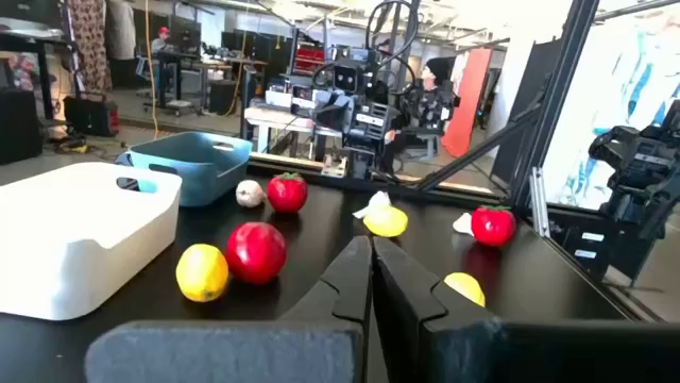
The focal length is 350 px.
Checking: how far is the surface at (x=657, y=197) from my camera right now (feet)?
=> 2.4 ft
Estimate the depth separation of the surface at (x=162, y=17) relative to the surface at (x=474, y=247). Measure in feet.
=> 12.3 ft
Along the optical axis, what's the offset from the surface at (x=649, y=192) to the surface at (x=33, y=56) (feet)?
=> 8.0 ft
What's the range from the camera to the surface at (x=464, y=71) (feet)?
=> 12.7 ft
